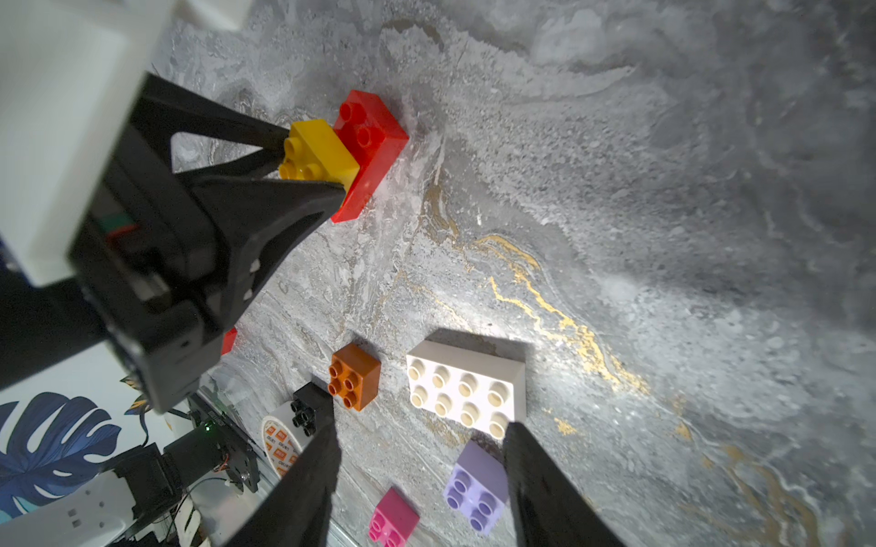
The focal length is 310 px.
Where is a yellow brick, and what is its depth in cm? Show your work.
Location: (317, 154)
Opposite edges: (285, 146), (354, 159)
Span in pixels = √((354 − 285)² + (159 − 146)²) = 70 px
True span ≈ 3.6 cm
Depth = focal length × true span / span in pixels = 310 × 3.6 / 70 = 15.9 cm
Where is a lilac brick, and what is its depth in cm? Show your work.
Location: (476, 492)
Opposite edges: (462, 513), (496, 460)
Span in pixels = √((496 − 462)² + (513 − 460)²) = 63 px
True span ≈ 3.6 cm
Depth = focal length × true span / span in pixels = 310 × 3.6 / 63 = 17.7 cm
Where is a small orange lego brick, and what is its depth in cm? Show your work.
Location: (354, 369)
Opposite edges: (331, 363), (377, 394)
Span in pixels = √((377 − 331)² + (394 − 363)²) = 55 px
True span ≈ 4.0 cm
Depth = focal length × true span / span in pixels = 310 × 4.0 / 55 = 22.5 cm
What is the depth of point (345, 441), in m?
0.280
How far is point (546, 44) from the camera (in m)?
0.120
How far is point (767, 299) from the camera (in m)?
0.103
